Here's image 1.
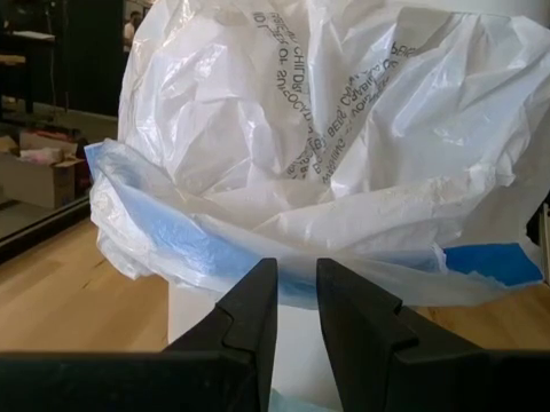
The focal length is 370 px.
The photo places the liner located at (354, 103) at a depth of 6.2 inches.
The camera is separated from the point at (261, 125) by 5.8 inches.
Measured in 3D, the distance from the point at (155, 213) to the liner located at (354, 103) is 3.7 inches.
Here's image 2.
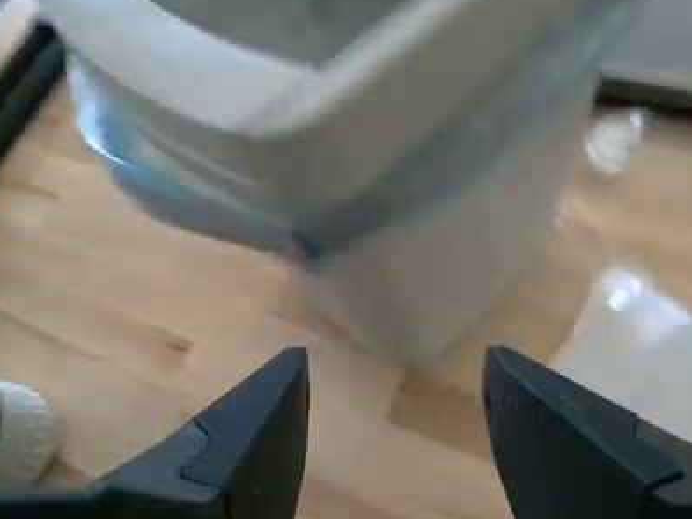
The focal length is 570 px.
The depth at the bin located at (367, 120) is 6.4 inches.
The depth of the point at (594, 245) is 17.4 inches.
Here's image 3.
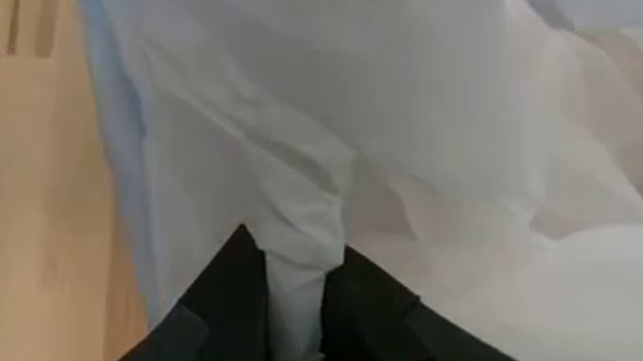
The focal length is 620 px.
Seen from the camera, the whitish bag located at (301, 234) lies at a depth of 3.7 inches.
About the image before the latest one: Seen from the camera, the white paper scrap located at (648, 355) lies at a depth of 15.5 inches.
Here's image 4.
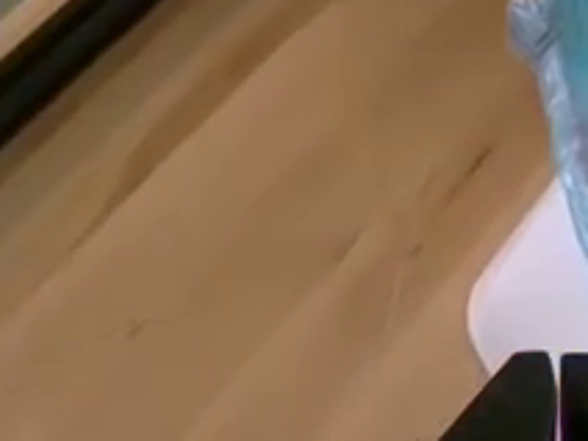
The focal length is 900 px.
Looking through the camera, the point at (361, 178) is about 16.4 inches away.
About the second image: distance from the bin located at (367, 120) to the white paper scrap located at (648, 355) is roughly 13.0 inches
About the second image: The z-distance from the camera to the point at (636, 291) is 16.4 inches.
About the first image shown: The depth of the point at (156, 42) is 6.6 inches.
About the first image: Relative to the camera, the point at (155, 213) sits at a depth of 5.2 inches.
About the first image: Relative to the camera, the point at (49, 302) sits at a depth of 13.9 inches.
